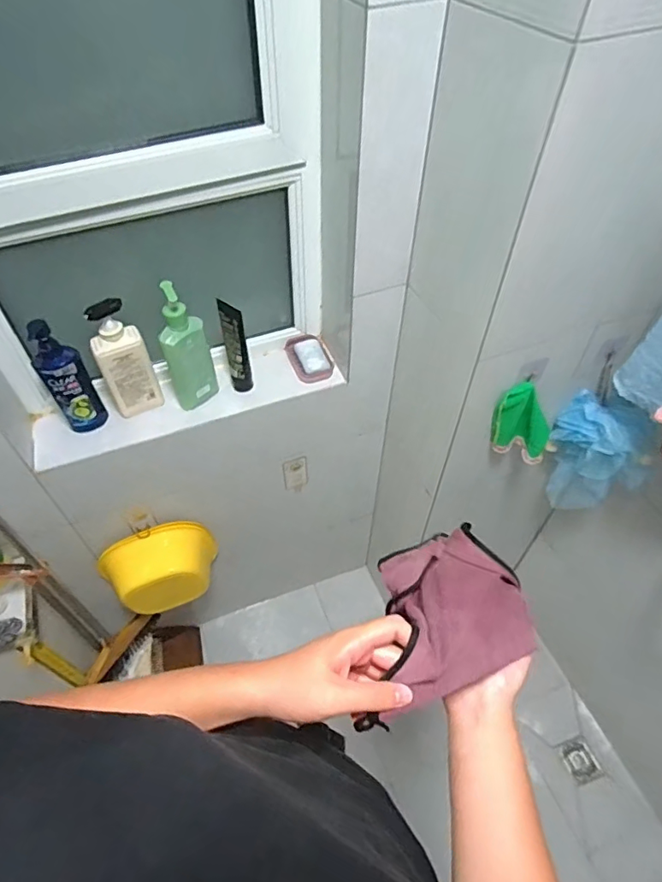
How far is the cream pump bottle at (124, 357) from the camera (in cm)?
96.8
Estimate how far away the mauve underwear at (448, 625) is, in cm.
53.4
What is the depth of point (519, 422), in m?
0.905
